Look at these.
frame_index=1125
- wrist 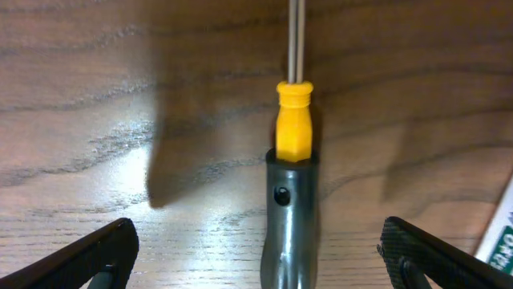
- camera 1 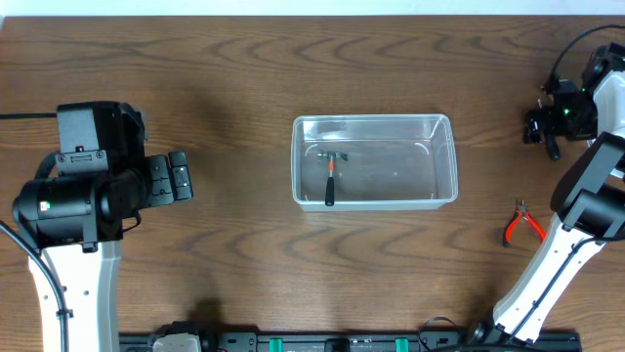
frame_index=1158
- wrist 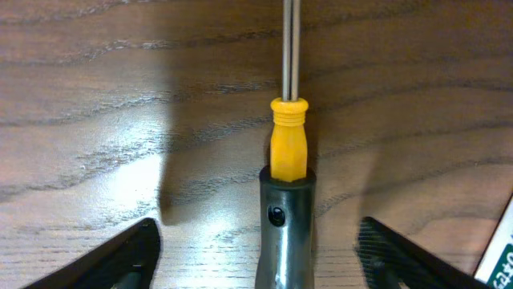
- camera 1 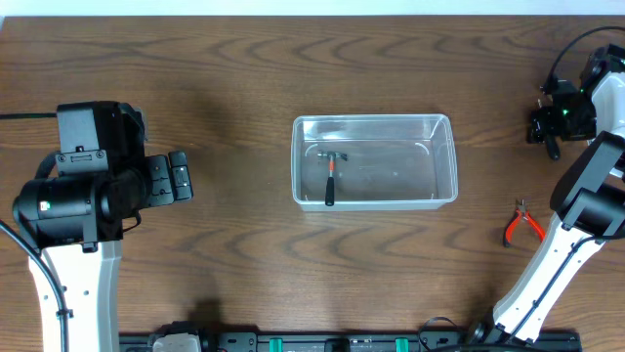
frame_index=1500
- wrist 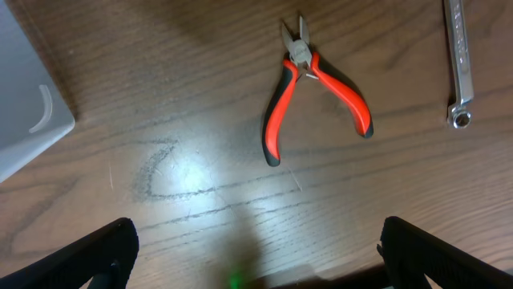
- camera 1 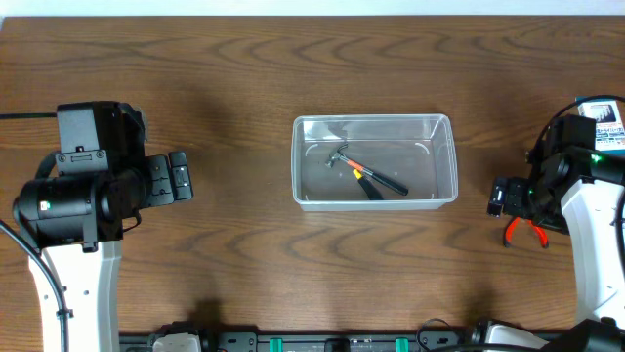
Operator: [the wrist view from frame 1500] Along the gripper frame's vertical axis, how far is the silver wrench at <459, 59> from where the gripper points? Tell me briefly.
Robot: Estimate: 4.8 cm up.
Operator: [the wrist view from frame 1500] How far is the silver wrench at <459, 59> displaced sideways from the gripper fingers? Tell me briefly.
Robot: 15.1 cm right or so.
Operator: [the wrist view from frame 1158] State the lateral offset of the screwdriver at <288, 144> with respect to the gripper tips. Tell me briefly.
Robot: My estimate is 1.0 cm right.
